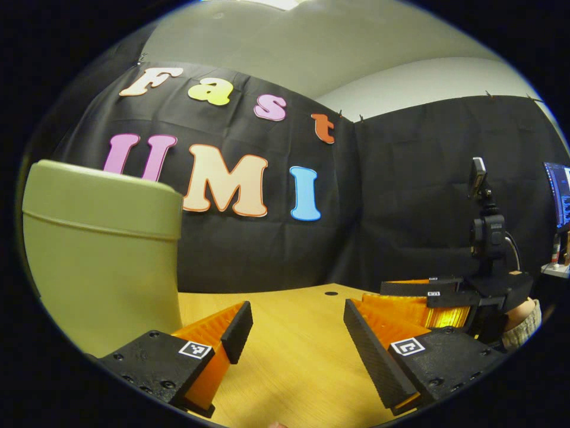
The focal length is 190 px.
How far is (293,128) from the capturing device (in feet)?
2.855

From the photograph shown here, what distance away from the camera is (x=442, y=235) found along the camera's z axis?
65.3cm

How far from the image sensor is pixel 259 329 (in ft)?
1.200

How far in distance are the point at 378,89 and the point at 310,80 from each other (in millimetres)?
689

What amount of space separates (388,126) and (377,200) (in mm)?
620

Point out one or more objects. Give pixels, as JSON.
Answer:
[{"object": "bin", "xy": [97, 261]}]

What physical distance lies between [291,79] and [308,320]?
211.0cm

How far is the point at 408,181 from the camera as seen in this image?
33.61 inches

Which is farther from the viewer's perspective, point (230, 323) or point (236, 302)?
point (236, 302)

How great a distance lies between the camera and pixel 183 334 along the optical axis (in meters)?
0.075

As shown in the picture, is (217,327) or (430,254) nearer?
(217,327)

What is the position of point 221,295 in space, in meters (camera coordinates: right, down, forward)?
(-0.236, 0.334, 0.612)

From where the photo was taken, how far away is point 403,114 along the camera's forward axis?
3.050 ft

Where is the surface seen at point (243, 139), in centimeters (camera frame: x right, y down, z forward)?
(-17.4, -34.9, 72.6)

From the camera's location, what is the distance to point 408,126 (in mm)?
894

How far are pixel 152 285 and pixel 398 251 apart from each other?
36.77 inches

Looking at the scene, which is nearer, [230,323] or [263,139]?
[230,323]

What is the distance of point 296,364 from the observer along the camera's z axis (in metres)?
0.220
